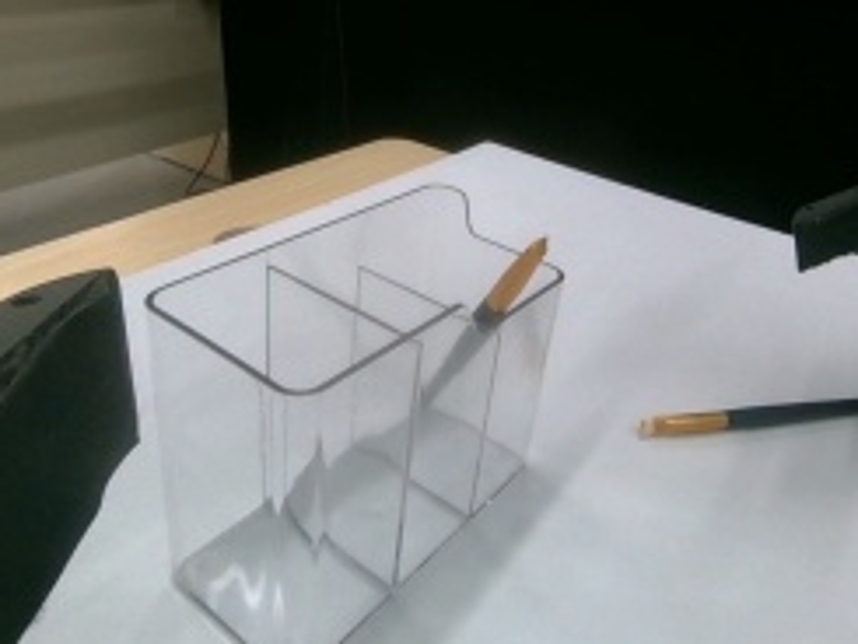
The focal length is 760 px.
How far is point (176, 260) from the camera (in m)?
0.425
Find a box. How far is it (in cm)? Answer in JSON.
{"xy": [358, 418], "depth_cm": 18.6}
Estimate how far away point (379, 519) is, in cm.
21.5
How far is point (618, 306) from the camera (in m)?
0.423
